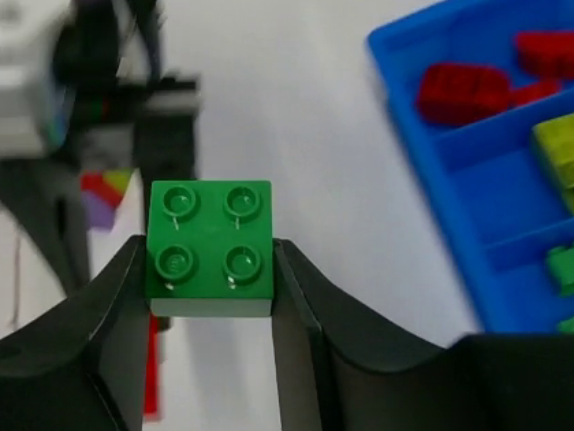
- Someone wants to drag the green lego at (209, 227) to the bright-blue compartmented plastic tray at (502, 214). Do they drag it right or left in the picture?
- right
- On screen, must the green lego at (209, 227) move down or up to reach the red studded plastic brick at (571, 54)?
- up
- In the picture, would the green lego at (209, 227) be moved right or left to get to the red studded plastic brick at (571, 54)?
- right
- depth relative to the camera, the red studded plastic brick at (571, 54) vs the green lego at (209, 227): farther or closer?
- farther
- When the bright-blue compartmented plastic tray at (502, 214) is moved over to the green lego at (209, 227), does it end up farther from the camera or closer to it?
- closer
